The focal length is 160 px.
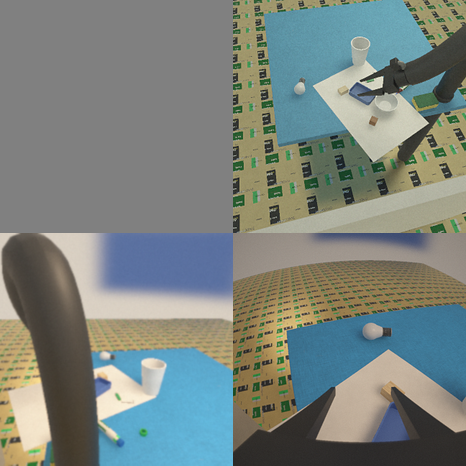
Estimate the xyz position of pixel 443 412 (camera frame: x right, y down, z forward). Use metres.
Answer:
(0.191, 0.129, 0.270)

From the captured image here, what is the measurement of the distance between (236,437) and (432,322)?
90.8cm

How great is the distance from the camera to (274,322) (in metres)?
1.747

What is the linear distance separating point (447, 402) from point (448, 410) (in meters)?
0.019

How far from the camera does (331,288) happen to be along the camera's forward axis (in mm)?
2494

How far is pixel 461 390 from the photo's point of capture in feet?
1.002

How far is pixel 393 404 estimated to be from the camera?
0.897 feet

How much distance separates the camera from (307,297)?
2232mm

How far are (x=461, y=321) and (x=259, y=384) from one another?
4.537 feet

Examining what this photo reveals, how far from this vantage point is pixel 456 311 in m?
0.603

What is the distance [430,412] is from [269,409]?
1056 millimetres

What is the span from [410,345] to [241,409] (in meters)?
0.799

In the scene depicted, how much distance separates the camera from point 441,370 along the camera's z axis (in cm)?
35.2

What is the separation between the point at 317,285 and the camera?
261.9 centimetres

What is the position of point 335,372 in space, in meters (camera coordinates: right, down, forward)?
(-0.031, 0.050, 0.349)

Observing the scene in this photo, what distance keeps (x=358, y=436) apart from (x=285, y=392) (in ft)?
3.270

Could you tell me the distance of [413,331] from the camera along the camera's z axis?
469 millimetres

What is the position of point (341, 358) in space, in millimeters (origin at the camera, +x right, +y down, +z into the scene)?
(-19, 21, 380)
